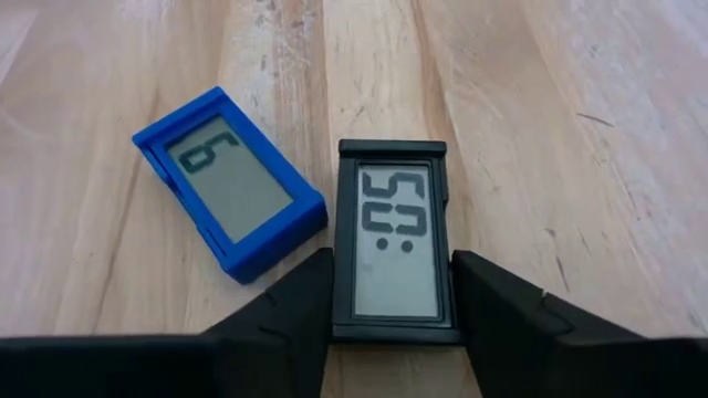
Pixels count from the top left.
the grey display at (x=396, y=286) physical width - 2 cm.
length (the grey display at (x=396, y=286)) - 4 cm.
